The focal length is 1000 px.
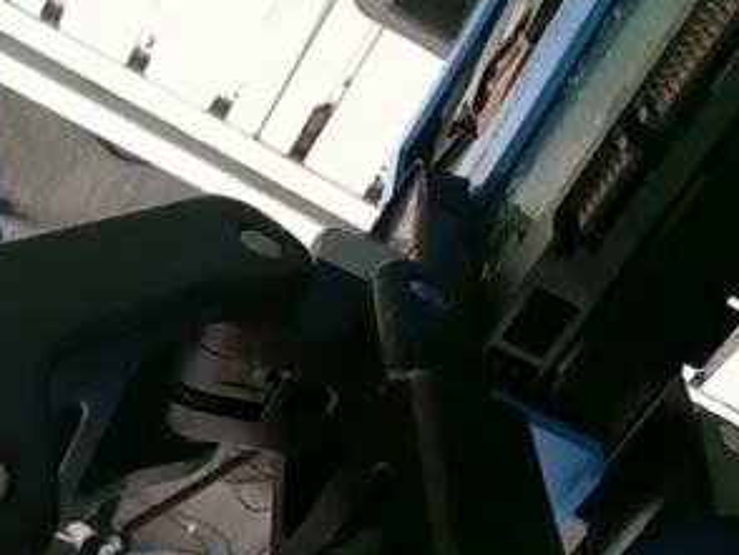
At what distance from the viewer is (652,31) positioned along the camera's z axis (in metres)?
0.114

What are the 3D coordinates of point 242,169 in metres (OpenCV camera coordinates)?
(-0.059, -0.050, 0.480)

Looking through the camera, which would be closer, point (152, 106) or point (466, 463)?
point (466, 463)

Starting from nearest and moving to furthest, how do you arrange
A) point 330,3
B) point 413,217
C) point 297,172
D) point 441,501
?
point 441,501 < point 413,217 < point 330,3 < point 297,172

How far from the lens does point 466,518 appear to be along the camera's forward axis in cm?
8.0

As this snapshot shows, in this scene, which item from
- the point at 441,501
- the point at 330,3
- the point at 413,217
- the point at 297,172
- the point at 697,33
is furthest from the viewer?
the point at 297,172

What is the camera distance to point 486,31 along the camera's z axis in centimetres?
20.1

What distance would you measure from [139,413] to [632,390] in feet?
0.188

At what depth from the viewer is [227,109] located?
1.530ft

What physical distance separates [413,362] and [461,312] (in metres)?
0.018

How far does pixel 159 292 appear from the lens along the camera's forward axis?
9.7 cm

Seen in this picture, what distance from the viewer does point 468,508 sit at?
82 millimetres

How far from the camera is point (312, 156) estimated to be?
47.2 centimetres

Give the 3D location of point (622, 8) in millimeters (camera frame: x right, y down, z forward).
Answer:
(33, -35, 129)

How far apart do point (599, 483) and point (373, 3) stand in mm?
334

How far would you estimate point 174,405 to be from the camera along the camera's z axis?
0.107 m

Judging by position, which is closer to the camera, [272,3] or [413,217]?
[413,217]

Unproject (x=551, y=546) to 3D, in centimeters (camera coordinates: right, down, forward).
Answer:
(1.5, 2.3, 8.2)

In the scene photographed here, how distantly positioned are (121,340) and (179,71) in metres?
0.381

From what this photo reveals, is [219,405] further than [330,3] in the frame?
No

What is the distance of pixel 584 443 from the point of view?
119 millimetres

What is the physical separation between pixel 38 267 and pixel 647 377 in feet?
0.227
